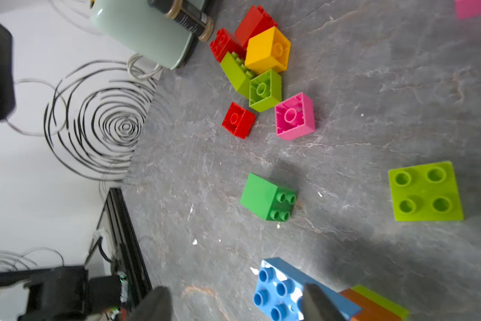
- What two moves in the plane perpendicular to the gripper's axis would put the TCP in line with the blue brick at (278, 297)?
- right: 2.8 centimeters / down: 5.2 centimeters
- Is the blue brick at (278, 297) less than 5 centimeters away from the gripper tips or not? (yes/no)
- no
